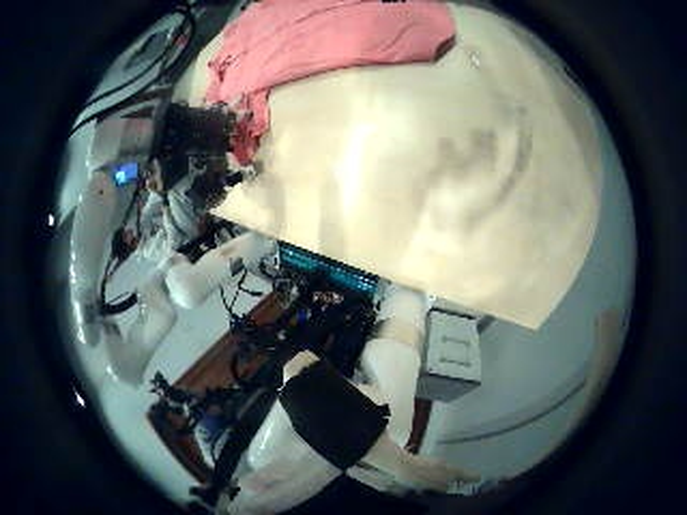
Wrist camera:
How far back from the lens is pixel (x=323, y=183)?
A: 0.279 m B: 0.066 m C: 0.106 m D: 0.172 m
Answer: A
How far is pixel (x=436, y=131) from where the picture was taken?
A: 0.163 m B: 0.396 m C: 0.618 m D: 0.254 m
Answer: A
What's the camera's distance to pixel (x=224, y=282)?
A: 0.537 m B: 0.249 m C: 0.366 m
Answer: C
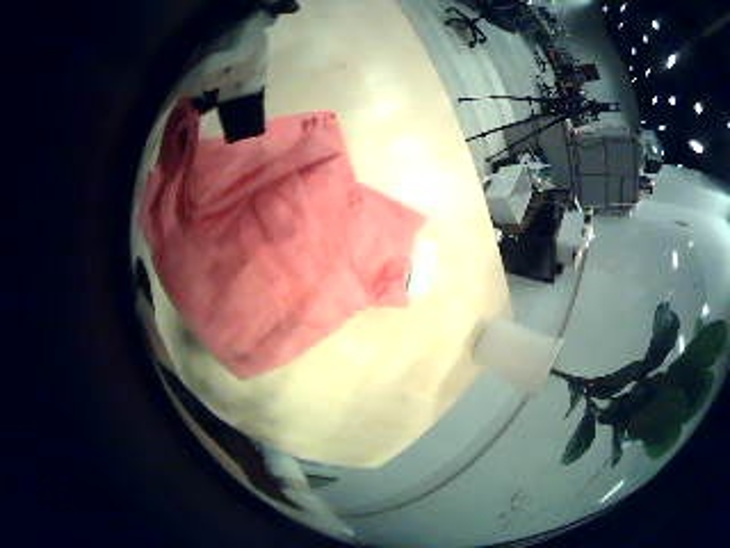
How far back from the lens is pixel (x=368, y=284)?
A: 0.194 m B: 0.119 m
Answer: A
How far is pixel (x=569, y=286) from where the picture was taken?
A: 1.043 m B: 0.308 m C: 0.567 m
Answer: A
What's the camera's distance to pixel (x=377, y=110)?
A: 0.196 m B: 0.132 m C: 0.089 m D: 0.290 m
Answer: A
